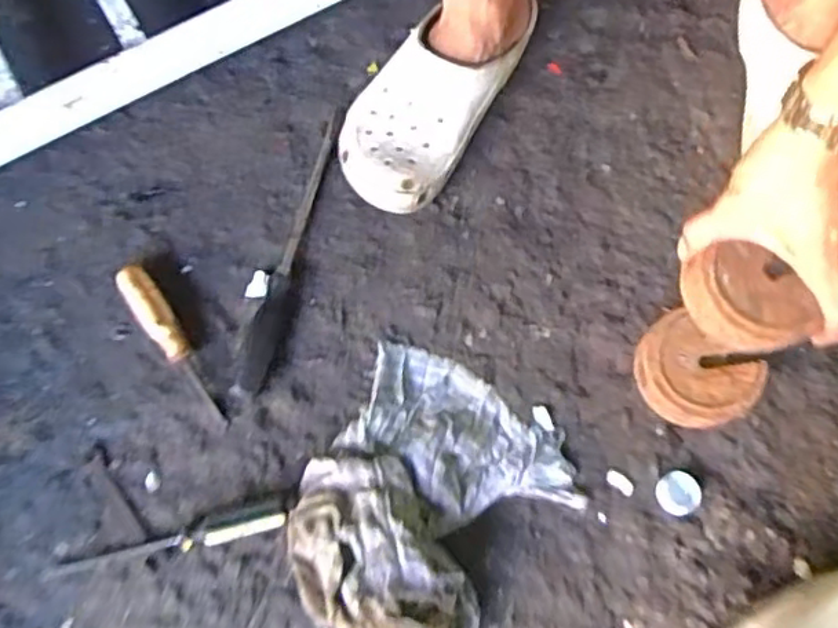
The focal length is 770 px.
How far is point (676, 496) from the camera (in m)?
0.64
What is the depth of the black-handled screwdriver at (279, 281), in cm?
69.1
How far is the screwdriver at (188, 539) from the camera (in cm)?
62.9
